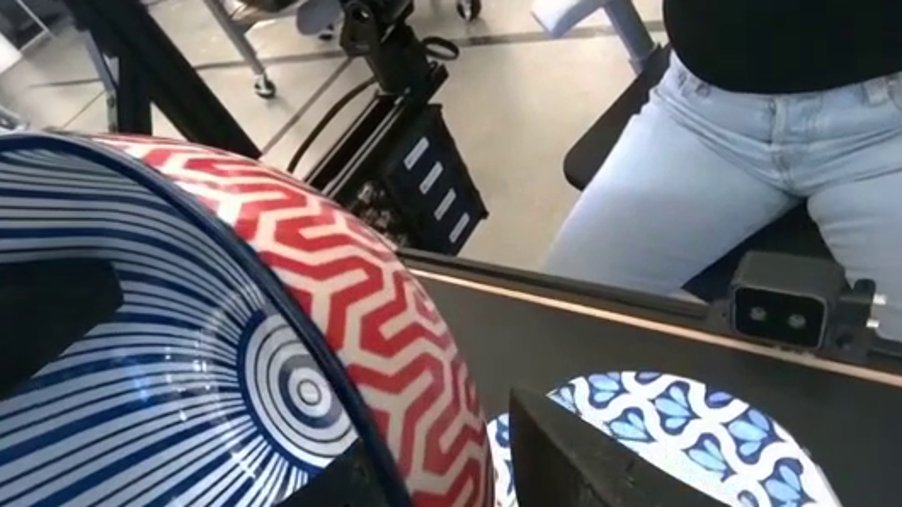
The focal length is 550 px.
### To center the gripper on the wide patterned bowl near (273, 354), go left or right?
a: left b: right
a

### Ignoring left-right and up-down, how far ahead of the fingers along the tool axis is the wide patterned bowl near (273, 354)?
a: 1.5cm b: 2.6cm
b

